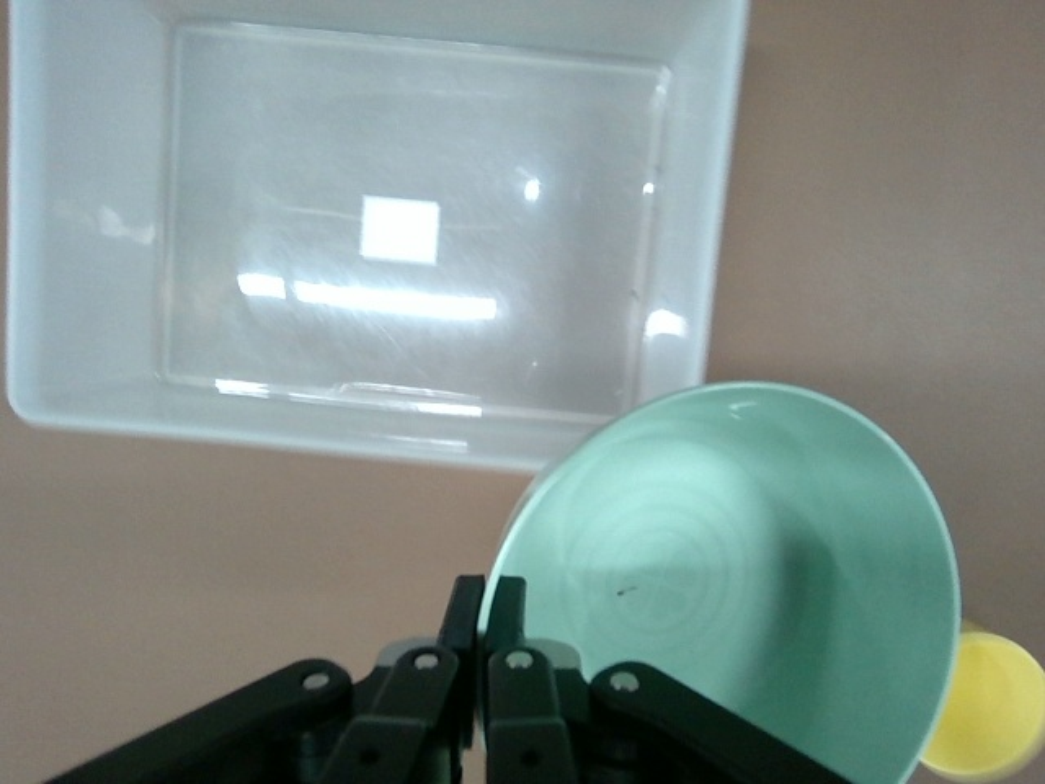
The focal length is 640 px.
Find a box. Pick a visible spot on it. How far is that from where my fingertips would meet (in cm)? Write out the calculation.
Where the fingertips would meet: pixel (487, 638), depth ≈ 16.4 cm
Box: pixel (368, 229), depth ≈ 38.1 cm
Ahead = object depth - fingertip depth = 38.1 - 16.4 = 21.7 cm
Right of the fingertips ≈ -8.6 cm
Down from the fingertips ≈ -16.5 cm
Total distance = √(ahead² + right² + down²) = √(21.7² + (-8.6)² + (-16.5)²) = 28.6 cm
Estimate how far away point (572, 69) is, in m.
0.37
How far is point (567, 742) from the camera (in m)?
0.09
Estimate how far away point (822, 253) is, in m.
0.38
